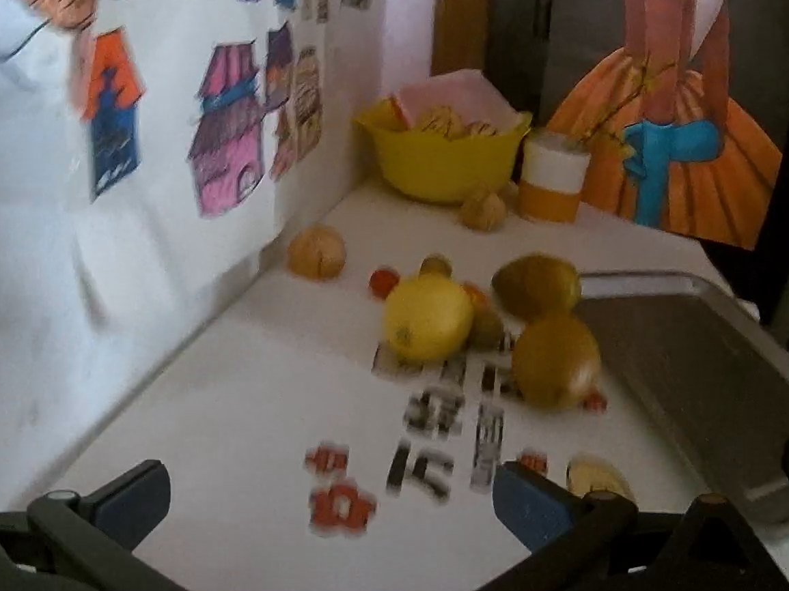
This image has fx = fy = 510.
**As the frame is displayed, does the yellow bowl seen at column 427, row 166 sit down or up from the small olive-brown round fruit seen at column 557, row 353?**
up

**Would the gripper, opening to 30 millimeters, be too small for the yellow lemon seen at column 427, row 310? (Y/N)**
Y

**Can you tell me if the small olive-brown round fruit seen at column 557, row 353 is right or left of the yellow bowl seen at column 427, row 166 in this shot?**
right

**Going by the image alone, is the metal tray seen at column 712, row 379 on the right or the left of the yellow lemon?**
right

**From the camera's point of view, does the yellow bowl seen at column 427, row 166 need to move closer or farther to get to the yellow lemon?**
closer

